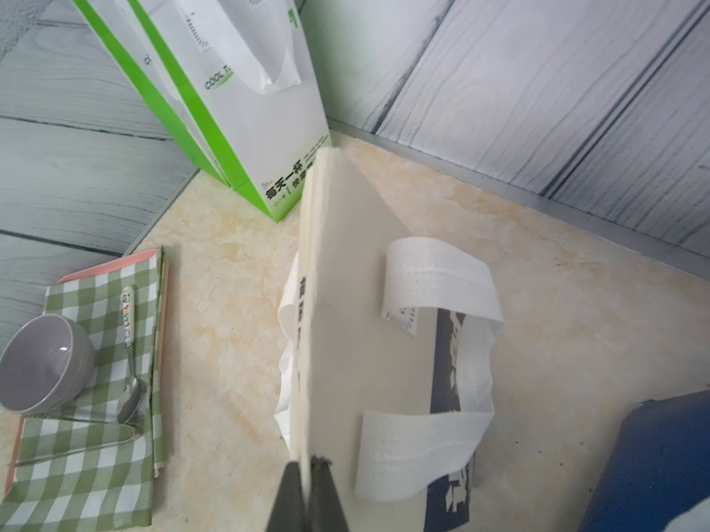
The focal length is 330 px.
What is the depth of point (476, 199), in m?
0.37
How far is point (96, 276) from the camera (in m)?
0.50
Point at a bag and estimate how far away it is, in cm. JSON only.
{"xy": [217, 14], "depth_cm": 25.2}
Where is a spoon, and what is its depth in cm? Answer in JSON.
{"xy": [131, 398], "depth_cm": 39.5}
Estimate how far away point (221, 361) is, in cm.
39.7
